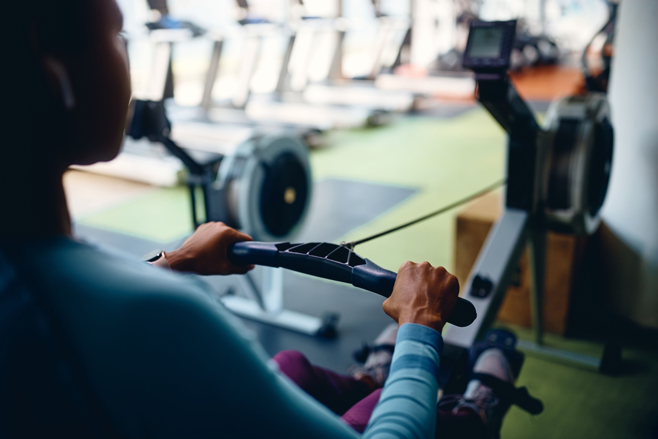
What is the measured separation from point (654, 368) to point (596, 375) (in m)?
0.25

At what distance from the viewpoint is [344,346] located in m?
2.39

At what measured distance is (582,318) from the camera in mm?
2494

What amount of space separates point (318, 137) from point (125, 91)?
220 inches

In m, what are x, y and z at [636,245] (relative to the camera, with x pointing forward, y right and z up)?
(2.29, 1.31, -0.11)

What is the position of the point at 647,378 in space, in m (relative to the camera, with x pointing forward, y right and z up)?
(2.08, 1.24, -0.62)

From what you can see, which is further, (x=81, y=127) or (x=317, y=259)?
(x=317, y=259)

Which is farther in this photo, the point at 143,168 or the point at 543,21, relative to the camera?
the point at 543,21

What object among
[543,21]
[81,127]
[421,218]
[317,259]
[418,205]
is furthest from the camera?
[543,21]

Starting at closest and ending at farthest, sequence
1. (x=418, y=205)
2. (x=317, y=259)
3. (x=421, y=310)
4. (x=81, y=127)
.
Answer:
(x=81, y=127) → (x=421, y=310) → (x=317, y=259) → (x=418, y=205)

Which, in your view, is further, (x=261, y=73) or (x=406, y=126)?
(x=261, y=73)

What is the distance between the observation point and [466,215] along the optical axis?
2486 millimetres

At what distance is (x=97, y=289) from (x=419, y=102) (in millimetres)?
7777

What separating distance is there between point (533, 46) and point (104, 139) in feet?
36.8

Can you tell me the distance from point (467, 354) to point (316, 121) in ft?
16.7

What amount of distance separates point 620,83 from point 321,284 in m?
1.72

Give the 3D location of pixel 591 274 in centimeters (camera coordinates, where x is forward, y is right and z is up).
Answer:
(253, 124, -26)

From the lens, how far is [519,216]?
6.46ft

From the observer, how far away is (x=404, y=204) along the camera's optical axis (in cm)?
405

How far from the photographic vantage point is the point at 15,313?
518mm

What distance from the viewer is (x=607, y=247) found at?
2410 mm

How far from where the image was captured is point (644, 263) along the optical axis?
227 centimetres

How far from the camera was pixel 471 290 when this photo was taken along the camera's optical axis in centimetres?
165
